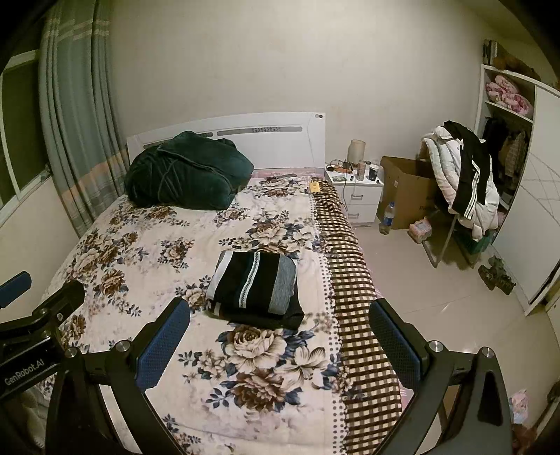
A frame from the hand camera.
| depth of the nightstand @ (x=357, y=193) | 1.7 metres |
| depth to the checked blanket @ (x=354, y=298) | 0.8 metres |
| the surface at (x=405, y=193) camera distance | 1.6 metres |
